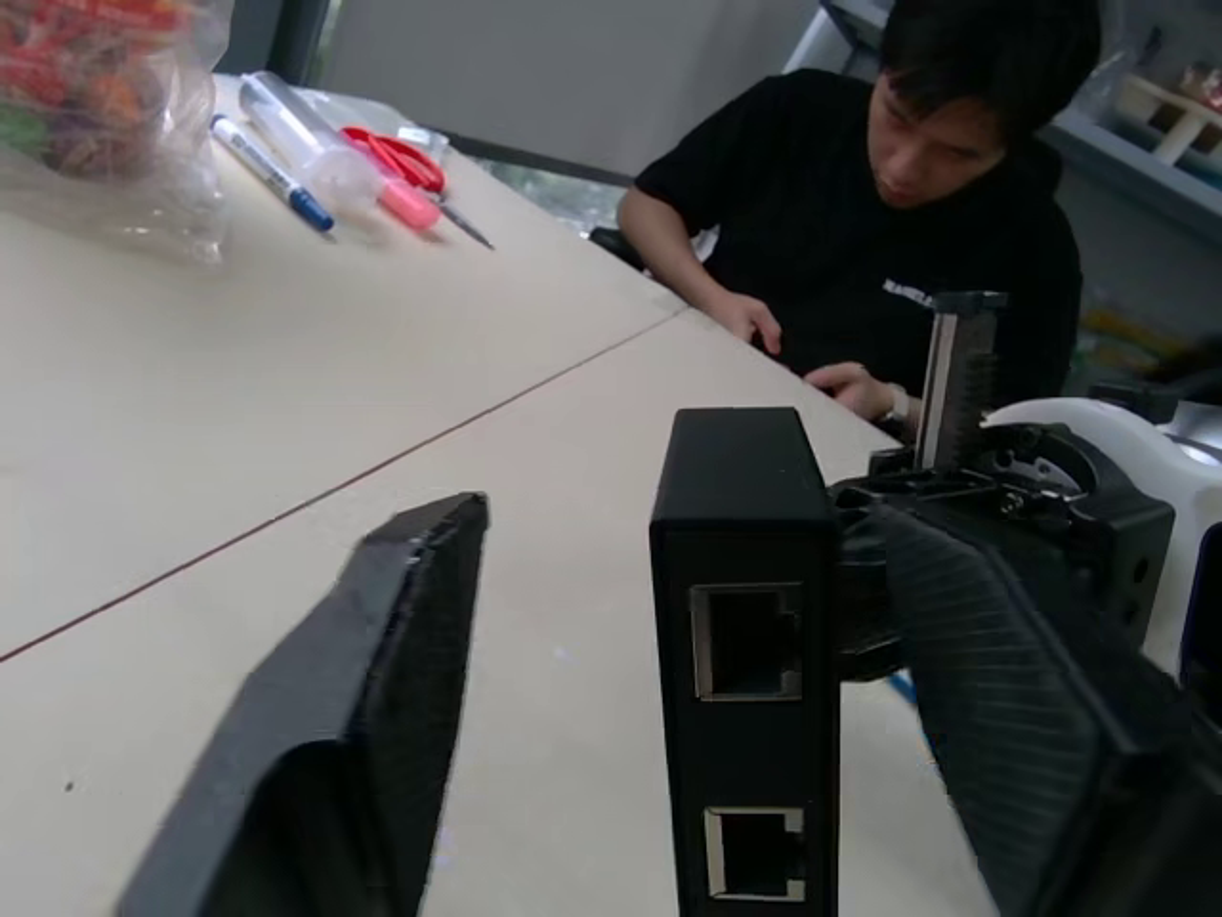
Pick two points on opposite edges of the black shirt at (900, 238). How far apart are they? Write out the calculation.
Real span: about 54.9 cm
Opposite edges: (648, 193), (1080, 271)
Span in the image = sqrt((1080 - 648)^2 + (271 - 193)^2) = 439 px
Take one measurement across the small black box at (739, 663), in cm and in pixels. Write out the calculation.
Real span: about 2.1 cm
Opposite edges: (661, 664), (834, 662)
Span in the image = sqrt((834 - 661)^2 + (664 - 662)^2) = 173 px
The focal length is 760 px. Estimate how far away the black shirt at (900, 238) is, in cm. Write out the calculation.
Distance from the camera = focal length * real span / span in the image = 760 * 54.9 / 439 = 95.0 cm
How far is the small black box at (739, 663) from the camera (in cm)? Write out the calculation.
Distance from the camera = focal length * real span / span in the image = 760 * 2.1 / 173 = 9.2 cm
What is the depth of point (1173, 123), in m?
1.448
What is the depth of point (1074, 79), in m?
0.749
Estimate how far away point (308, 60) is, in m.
0.857
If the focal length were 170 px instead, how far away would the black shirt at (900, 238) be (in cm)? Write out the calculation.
Distance from the camera = focal length * real span / span in the image = 170 * 54.9 / 439 = 21.3 cm
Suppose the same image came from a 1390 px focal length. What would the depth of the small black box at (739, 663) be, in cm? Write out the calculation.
Distance from the camera = focal length * real span / span in the image = 1390 * 2.1 / 173 = 16.9 cm
